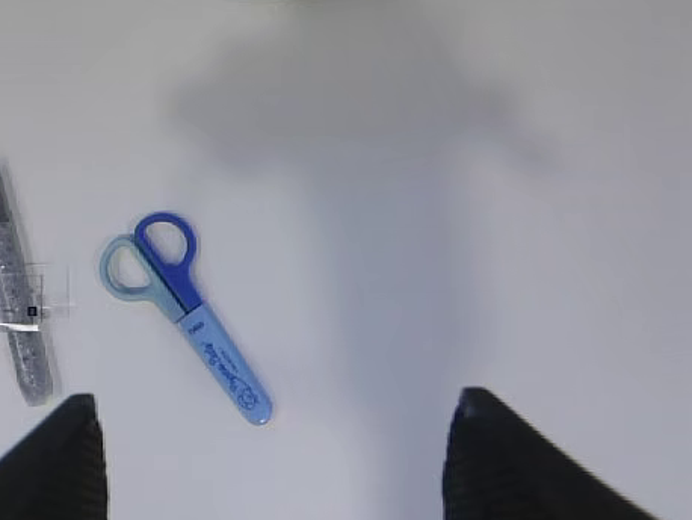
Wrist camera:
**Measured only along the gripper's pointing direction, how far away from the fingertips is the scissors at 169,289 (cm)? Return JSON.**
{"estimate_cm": 24.8}

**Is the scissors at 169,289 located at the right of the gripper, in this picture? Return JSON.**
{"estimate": false}

